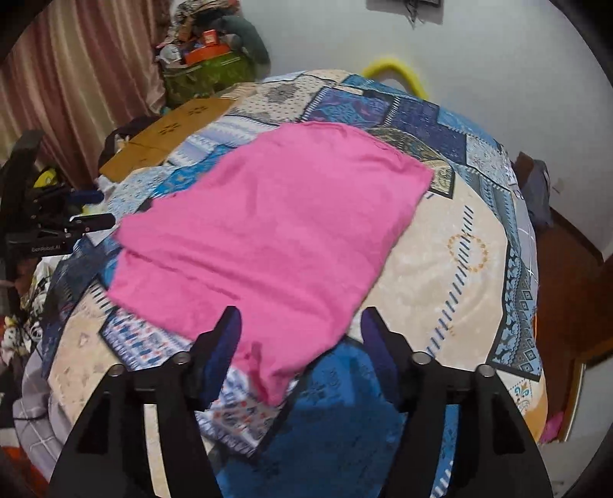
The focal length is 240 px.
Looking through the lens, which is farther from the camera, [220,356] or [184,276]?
[184,276]

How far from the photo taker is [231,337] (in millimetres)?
98

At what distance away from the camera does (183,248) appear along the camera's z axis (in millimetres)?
214

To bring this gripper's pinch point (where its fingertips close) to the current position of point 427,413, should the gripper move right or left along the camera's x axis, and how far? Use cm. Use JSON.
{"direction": "right", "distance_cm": 3.5}

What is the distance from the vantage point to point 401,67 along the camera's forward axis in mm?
904

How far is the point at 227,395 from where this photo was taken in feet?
0.479

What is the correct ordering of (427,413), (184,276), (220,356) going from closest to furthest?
1. (427,413)
2. (220,356)
3. (184,276)

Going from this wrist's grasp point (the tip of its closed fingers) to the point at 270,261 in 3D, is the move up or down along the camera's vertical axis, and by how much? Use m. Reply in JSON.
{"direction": "up", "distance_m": 0.030}

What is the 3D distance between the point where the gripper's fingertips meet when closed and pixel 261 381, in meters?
0.067

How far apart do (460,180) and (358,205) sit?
0.182m

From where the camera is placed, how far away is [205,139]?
1.653 ft

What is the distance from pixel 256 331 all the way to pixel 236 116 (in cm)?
58.2

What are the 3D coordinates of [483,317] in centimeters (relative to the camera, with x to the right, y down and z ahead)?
(18.4, 6.3, 17.8)

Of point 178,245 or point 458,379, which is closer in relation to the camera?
point 458,379

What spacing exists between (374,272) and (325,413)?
0.133 m

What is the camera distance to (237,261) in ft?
0.690

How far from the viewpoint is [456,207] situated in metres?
0.252

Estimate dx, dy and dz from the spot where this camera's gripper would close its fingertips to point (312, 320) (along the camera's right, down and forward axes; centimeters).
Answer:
(1.0, 1.8, 6.2)

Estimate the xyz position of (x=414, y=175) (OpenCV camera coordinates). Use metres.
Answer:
(0.149, -0.102, 0.270)

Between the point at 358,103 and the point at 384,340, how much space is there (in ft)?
2.025

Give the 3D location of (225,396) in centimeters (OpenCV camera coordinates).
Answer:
(-5.4, 10.4, 14.6)

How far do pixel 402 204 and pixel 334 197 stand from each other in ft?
0.256

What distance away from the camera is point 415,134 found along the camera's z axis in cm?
44.6

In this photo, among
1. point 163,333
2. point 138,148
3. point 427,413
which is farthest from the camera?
point 138,148

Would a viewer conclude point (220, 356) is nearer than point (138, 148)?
Yes

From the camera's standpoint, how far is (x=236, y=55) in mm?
1134

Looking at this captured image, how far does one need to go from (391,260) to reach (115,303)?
276mm
